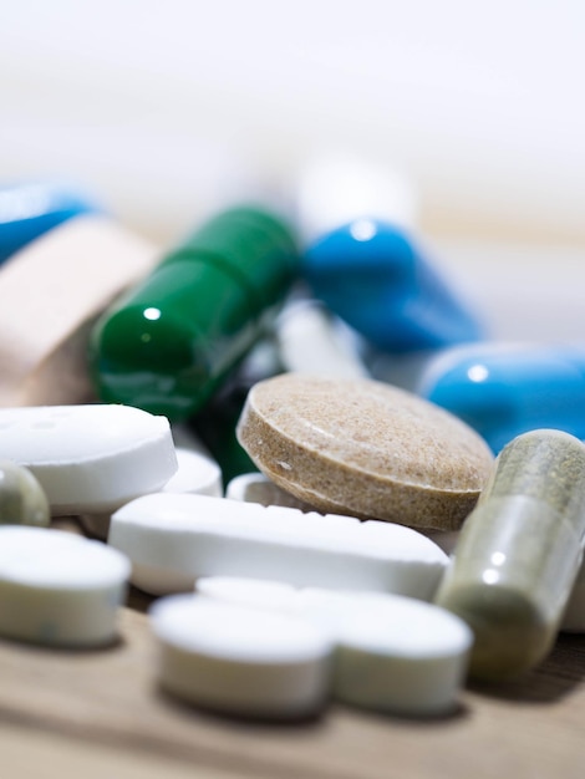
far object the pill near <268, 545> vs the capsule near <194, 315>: The capsule.
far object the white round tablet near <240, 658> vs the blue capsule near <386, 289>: The blue capsule.
